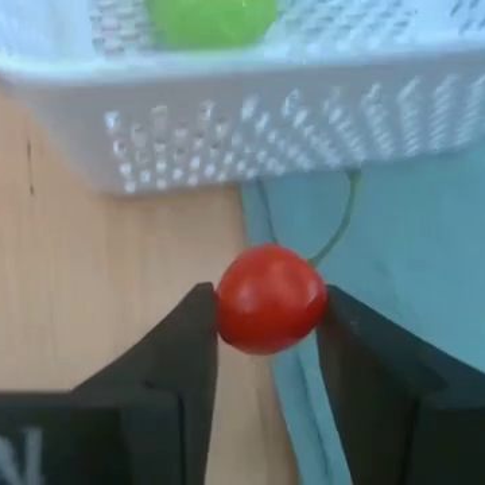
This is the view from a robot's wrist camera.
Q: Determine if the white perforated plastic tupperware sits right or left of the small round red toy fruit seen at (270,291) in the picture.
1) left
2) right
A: 2) right
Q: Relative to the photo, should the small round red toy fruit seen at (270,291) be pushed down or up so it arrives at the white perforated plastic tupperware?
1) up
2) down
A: 1) up
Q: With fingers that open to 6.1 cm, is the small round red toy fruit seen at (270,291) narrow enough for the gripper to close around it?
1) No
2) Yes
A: 2) Yes
